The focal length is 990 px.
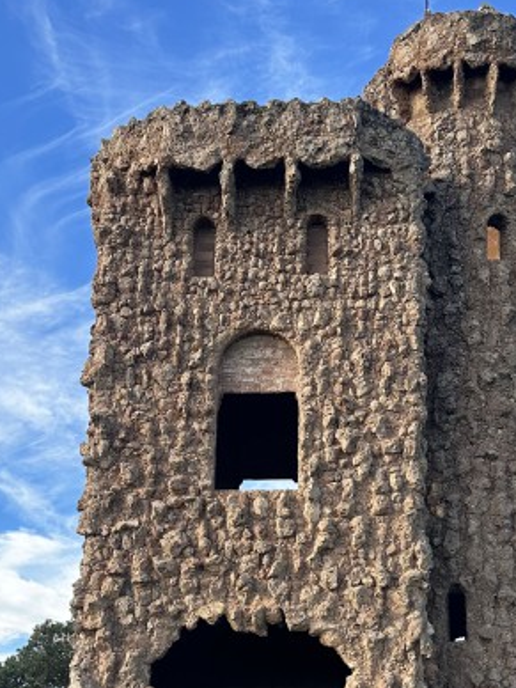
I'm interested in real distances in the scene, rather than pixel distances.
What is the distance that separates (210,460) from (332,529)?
86.2 inches

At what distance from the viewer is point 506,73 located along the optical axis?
18656mm

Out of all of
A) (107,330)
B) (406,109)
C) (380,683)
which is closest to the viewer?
(380,683)

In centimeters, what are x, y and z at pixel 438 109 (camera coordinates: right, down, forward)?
(332, -425, 1896)

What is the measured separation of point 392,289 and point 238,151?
3397mm

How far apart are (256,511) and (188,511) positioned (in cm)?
103

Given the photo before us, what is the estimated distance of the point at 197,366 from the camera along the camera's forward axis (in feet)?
52.2

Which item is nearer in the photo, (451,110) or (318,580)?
(318,580)

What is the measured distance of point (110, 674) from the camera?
14.1 meters

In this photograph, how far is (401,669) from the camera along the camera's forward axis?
45.5 feet

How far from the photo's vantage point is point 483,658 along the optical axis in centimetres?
1520

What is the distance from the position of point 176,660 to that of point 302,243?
25.5 feet

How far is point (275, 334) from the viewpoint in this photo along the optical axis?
1627cm

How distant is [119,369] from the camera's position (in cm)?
1599

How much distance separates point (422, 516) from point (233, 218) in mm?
5845

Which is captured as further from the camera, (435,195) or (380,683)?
(435,195)

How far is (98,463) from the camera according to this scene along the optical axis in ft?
50.4

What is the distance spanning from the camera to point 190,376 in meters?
15.8

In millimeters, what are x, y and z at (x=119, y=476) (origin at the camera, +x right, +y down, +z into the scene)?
(-2144, 2043, 15254)

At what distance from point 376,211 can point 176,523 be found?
6174 millimetres

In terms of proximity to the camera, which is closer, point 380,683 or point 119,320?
point 380,683

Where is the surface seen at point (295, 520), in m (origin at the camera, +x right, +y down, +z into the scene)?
(0.57, 2.66, 14.81)

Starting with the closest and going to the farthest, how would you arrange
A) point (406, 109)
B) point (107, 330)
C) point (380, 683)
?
1. point (380, 683)
2. point (107, 330)
3. point (406, 109)
